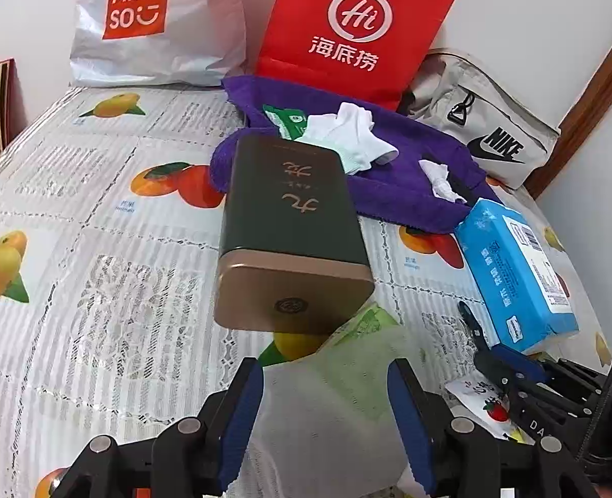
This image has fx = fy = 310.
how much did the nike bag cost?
can't tell from the photo
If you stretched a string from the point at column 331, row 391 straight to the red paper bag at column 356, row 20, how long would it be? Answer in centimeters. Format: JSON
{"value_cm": 44.0}
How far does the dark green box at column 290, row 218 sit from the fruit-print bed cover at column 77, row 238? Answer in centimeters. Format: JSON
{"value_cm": 15.8}
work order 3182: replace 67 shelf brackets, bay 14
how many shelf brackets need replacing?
67 brackets
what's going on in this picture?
a robot gripper is reaching over a fruit-print cloth with a dark tin, a blue carton, a purple towel, some bags and a few plastic packets on it.
